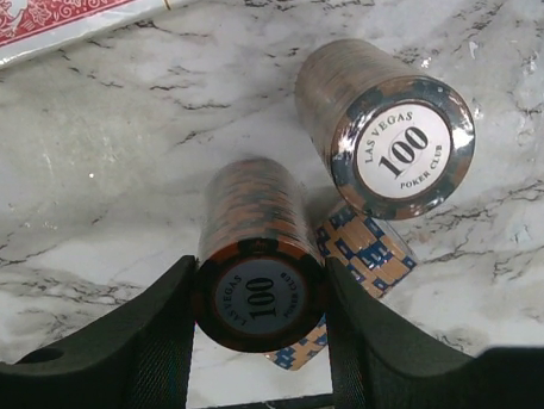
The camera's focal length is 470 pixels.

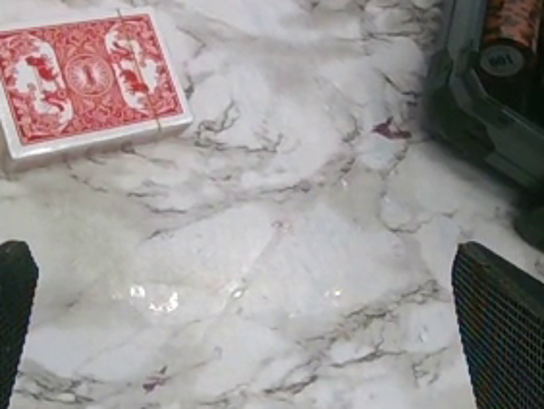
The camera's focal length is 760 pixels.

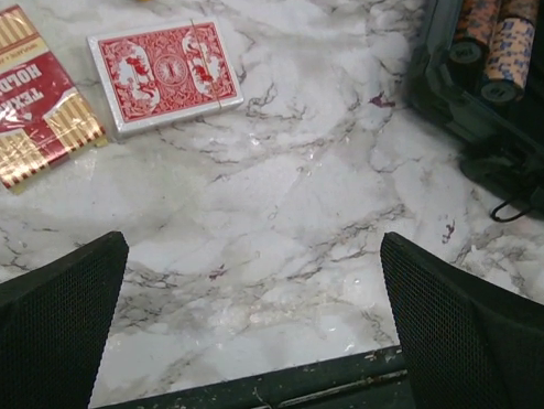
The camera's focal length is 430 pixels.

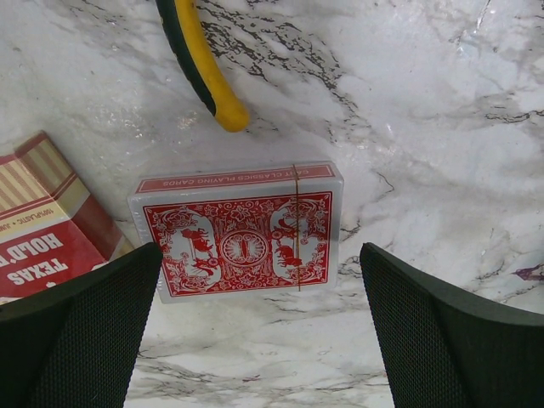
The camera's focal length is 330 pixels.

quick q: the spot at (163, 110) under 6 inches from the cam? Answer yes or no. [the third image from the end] No.
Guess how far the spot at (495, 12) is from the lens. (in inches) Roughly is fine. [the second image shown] 18
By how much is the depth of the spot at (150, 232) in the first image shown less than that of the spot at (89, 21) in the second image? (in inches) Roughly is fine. 6
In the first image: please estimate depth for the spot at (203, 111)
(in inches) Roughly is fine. 7
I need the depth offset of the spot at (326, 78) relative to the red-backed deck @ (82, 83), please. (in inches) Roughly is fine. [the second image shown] 4
